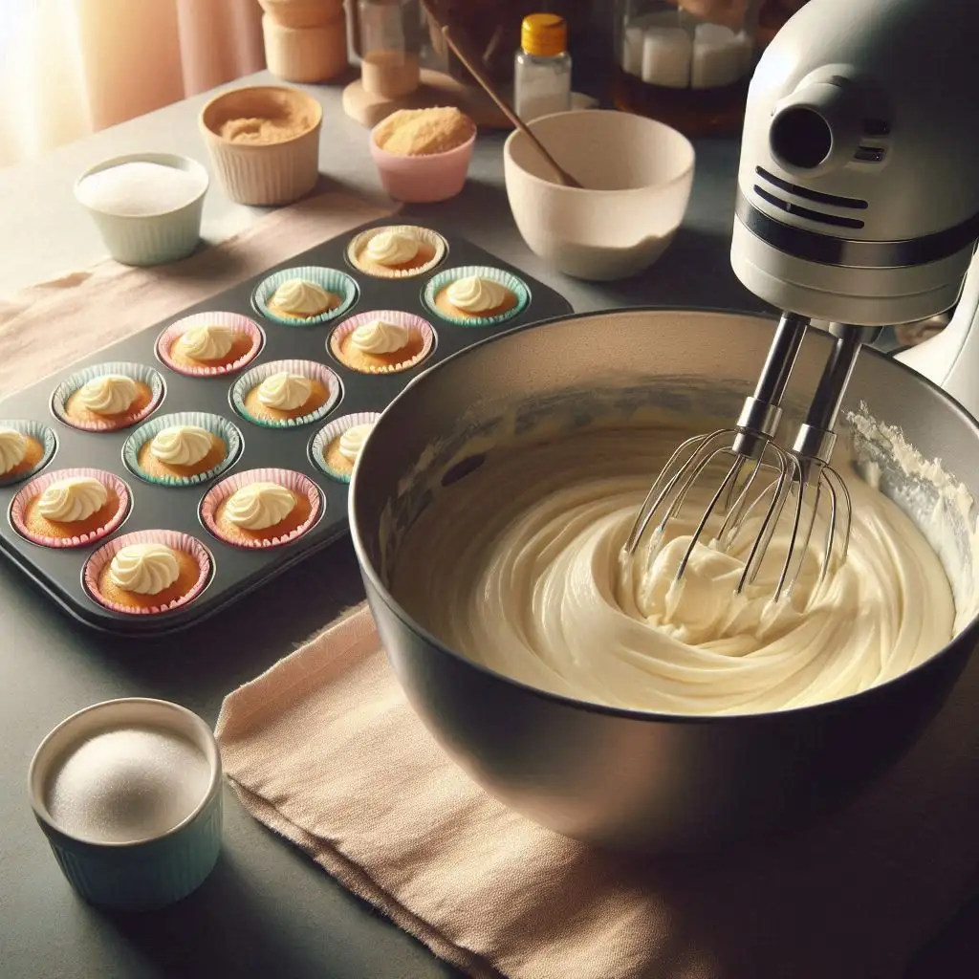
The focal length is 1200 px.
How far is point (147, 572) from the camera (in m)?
0.820
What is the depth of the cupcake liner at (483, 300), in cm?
107.8
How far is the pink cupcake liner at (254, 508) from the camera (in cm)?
88.8
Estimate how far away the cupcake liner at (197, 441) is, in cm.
93.0
